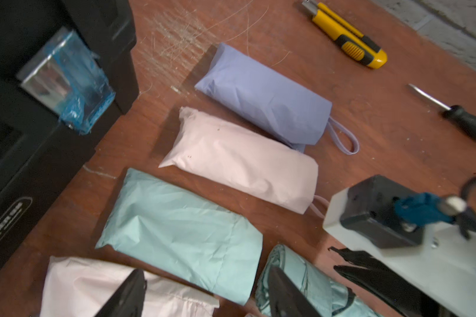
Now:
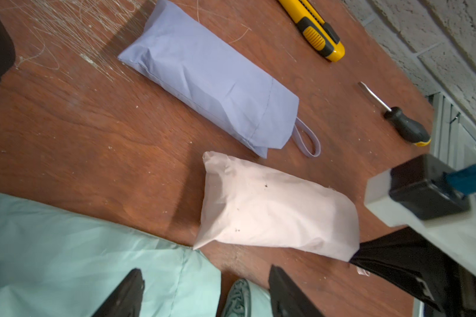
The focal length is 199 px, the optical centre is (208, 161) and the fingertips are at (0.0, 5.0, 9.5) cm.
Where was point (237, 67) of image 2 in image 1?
[276, 84]
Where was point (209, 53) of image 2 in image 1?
[254, 76]
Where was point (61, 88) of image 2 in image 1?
[160, 108]
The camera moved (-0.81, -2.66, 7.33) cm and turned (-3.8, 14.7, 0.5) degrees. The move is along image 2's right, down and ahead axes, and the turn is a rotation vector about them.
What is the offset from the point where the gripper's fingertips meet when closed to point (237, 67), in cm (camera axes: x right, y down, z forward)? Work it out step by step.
In image 1: (276, 84)
Lens distortion: small
Corrected for the turn = (276, 84) rotated by (3.8, -14.7, -0.5) degrees = (223, 72)
Parallax in x = 223 - 237 = -14 px
Pixels from centre = 223 - 208 = 15 px
Depth = (focal length * move right - pixels from centre * move ahead) / parallax = (199 * (-0.81) - 15 * 7.33) / (-14) = (-161.19 - 109.95) / (-14) = -271.14 / (-14) = 19.4 cm
Right of the camera ≈ 2.8 cm
Down from the camera ≈ -8.7 cm
From the fingertips = (right, down, depth) - fingertips = (2.8, -8.7, 19.4) - (0.0, 5.0, 9.5) = (2.8, -13.7, 9.9) cm
Would closing now pinch that exact spot? no
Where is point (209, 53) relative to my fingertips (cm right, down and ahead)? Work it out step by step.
In image 1: (254, 76)
Lens distortion: small
Corrected for the turn = (254, 76) rotated by (3.8, -14.7, -0.5) degrees = (202, 62)
Parallax in y = 62 - 53 = 9 px, too small to triangulate
Estimated depth ≈ 18.5 cm
Right of the camera ≈ 0.1 cm
Down from the camera ≈ -9.5 cm
From the fingertips = (right, down, depth) - fingertips = (0.1, -9.5, 18.5) - (0.0, 5.0, 9.5) = (0.1, -14.5, 9.0) cm
Would closing now pinch that exact spot? no
